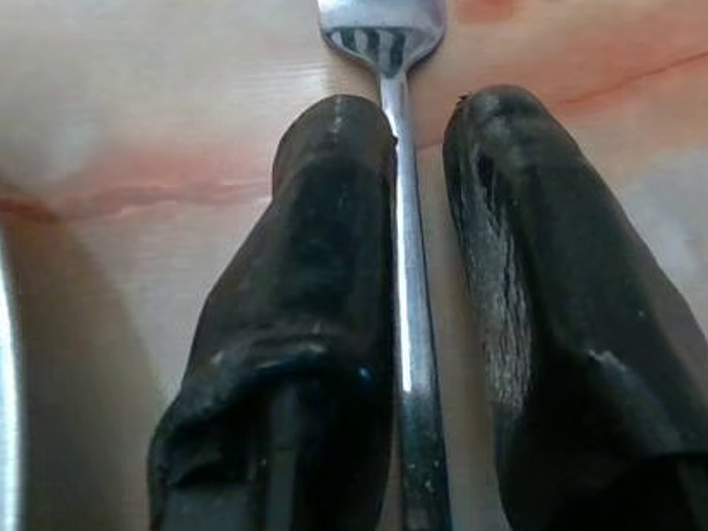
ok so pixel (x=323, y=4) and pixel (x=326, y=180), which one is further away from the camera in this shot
pixel (x=323, y=4)
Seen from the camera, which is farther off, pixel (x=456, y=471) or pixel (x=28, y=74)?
pixel (x=28, y=74)
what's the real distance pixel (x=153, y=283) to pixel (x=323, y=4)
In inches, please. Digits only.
2.3
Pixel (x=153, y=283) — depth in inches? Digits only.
4.1
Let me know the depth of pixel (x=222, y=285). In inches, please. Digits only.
3.3
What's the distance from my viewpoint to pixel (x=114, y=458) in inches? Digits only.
3.7
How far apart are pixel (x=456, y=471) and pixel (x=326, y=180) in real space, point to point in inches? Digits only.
1.6
